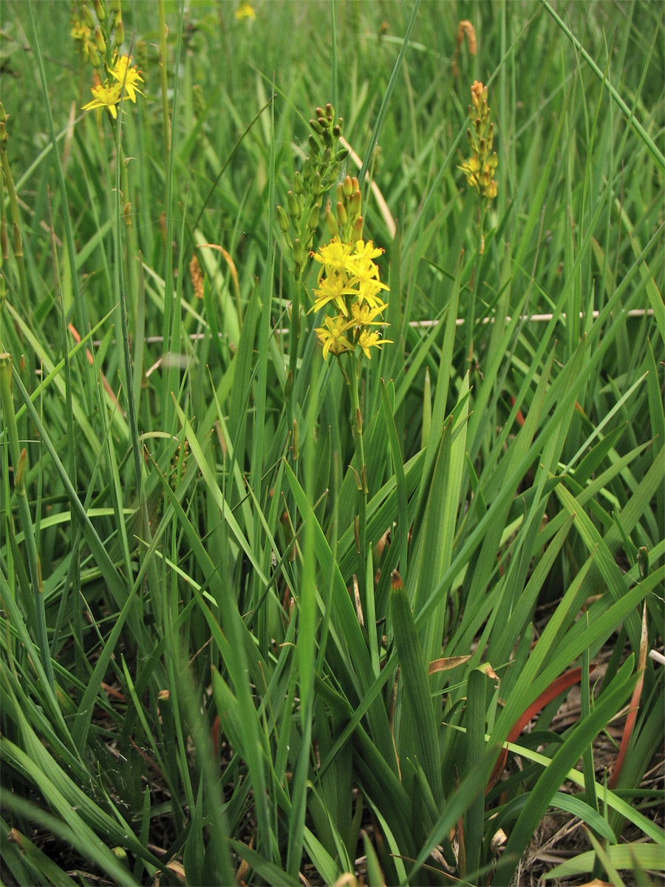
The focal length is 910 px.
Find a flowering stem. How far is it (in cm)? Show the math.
Location: (359, 474)
Endpoints: (354, 351), (364, 612)
Span in pixels = √((364 - 354)² + (612 - 351)²) = 261 px
Actual span ≈ 9.9 cm
Distance = focal length × actual span / span in pixels = 910 × 9.9 / 261 = 34.5 cm
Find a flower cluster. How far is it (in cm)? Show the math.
Location: (311, 185)
Endpoints: (295, 275), (331, 105)
Span in pixels = √((331 - 295)² + (275 - 105)²) = 174 px
Actual span ≈ 6.9 cm
Distance = focal length × actual span / span in pixels = 910 × 6.9 / 174 = 36.1 cm
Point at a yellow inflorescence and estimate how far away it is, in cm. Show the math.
Location: (480, 145)
Endpoints: (476, 80), (484, 196)
Span in pixels = √((484 - 476)² + (196 - 80)²) = 116 px
Actual span ≈ 6.8 cm
Distance = focal length × actual span / span in pixels = 910 × 6.8 / 116 = 53.3 cm
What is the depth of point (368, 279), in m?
0.325
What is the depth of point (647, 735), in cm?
39.7
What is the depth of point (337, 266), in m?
0.322
